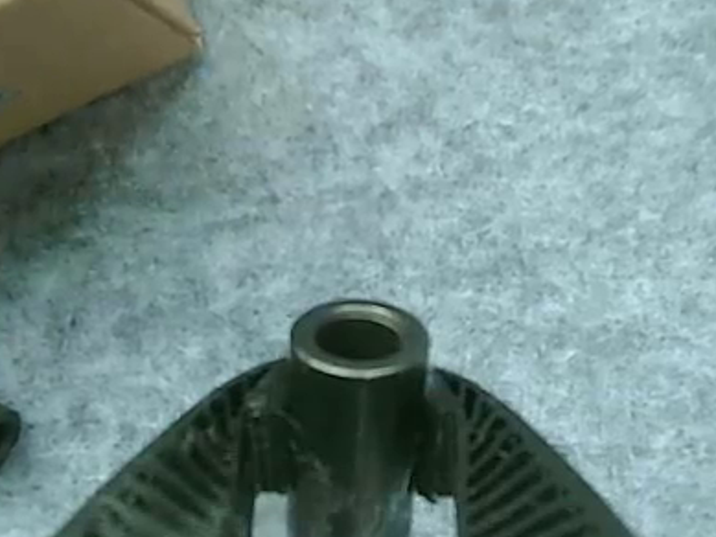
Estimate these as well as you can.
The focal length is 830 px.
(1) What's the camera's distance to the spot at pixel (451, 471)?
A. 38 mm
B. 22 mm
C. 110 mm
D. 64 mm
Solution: C
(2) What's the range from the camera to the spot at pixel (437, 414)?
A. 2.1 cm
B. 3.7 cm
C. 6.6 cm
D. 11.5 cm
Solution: D
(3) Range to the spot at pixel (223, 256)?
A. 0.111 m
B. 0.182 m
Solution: B
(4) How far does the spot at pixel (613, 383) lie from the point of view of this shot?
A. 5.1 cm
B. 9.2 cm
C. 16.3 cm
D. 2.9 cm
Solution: C
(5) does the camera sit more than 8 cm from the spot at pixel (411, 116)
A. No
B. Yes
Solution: B
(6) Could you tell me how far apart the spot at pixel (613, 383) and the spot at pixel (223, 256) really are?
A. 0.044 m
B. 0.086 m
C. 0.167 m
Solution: B
